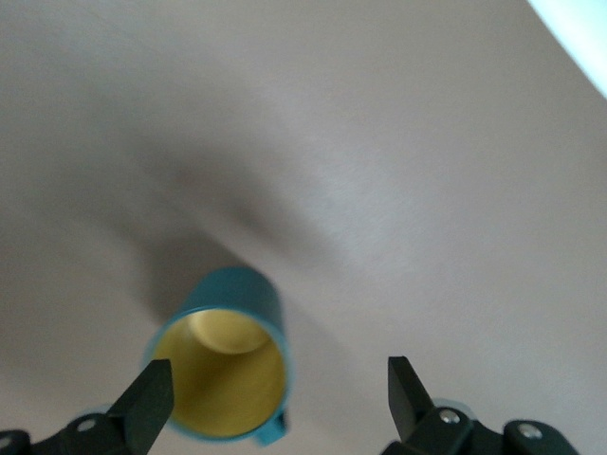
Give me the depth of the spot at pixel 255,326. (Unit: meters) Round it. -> 0.29 m
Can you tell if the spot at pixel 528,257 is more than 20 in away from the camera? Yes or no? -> no
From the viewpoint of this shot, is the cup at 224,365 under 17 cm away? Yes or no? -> no
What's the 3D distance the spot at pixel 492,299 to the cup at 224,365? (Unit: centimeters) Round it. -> 23 cm
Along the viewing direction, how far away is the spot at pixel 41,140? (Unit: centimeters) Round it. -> 26 cm
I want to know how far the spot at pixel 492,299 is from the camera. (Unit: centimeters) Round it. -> 31 cm
